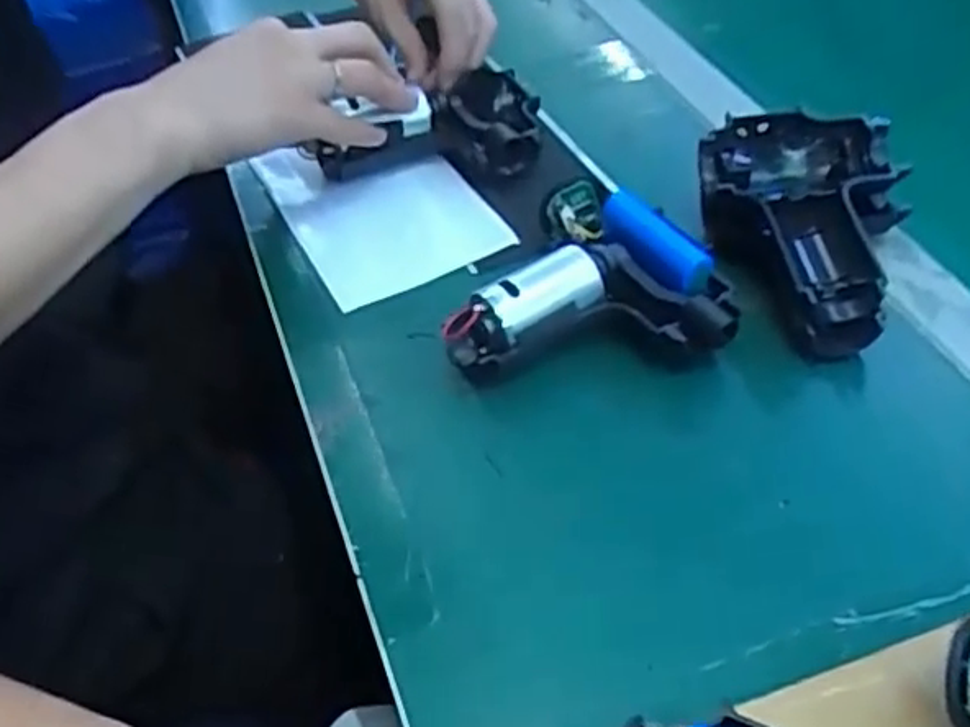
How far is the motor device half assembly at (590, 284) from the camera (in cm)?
49.4
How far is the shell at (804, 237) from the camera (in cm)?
50.5
